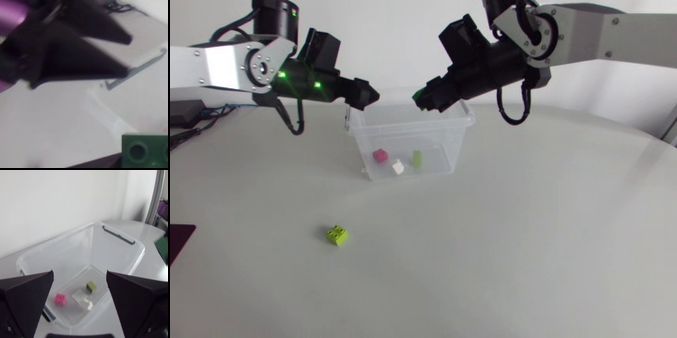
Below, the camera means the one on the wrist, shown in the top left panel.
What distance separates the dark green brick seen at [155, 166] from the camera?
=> Roughly 0.093m from the viewpoint.
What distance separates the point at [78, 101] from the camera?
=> Roughly 0.521m from the viewpoint.
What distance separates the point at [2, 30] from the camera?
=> Roughly 0.188m from the viewpoint.
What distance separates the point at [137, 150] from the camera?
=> Roughly 0.096m from the viewpoint.
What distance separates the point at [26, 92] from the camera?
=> Roughly 0.596m from the viewpoint.
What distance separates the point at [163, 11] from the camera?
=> Roughly 0.741m from the viewpoint.
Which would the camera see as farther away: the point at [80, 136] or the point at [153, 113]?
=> The point at [80, 136] is more distant.
